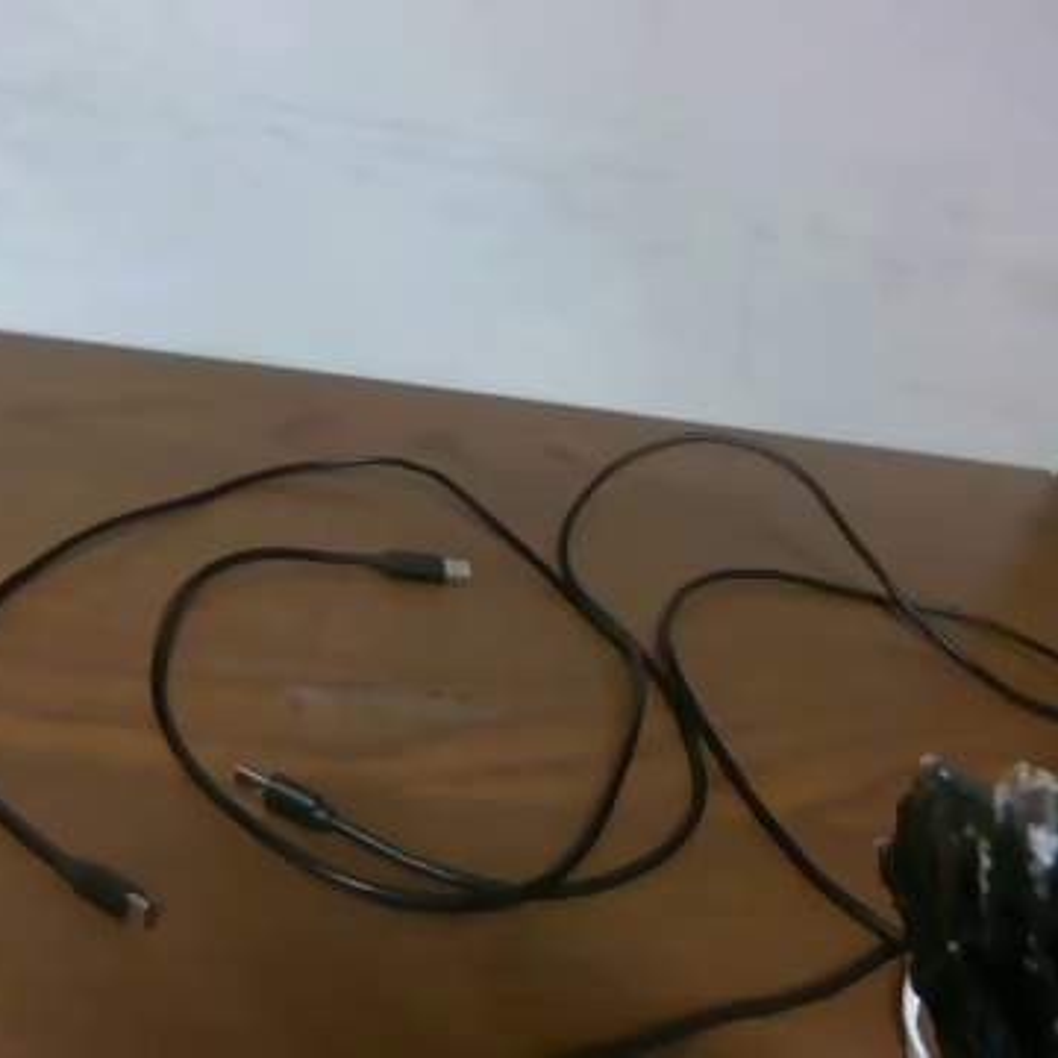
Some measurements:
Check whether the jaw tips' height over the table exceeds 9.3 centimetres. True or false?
True

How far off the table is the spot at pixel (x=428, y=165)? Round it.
Around 13 centimetres

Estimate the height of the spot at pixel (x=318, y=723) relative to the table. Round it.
Around 0 centimetres

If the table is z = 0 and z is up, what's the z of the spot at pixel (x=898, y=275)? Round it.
Around 11 centimetres

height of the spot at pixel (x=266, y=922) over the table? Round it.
Around 0 centimetres

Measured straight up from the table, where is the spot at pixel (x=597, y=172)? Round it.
Around 15 centimetres

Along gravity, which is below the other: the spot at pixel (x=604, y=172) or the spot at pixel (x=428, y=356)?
The spot at pixel (x=428, y=356)

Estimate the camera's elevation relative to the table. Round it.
Around 24 centimetres

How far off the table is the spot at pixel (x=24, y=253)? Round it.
Around 5 centimetres

